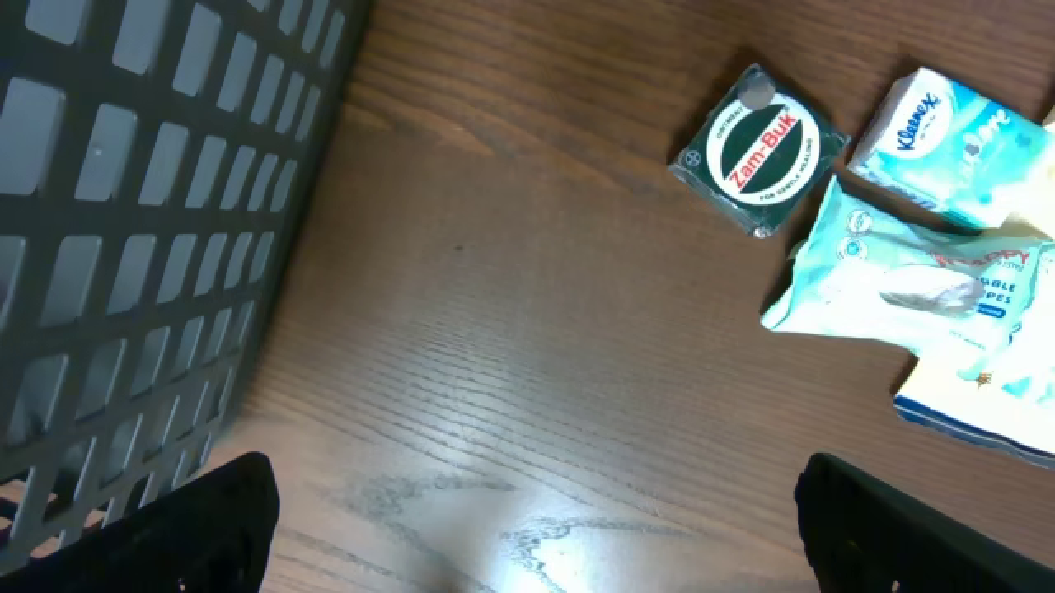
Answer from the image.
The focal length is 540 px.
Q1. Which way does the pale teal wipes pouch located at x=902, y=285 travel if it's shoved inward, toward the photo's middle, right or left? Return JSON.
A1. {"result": "left"}

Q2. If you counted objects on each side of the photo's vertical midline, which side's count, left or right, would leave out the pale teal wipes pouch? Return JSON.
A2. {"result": "left"}

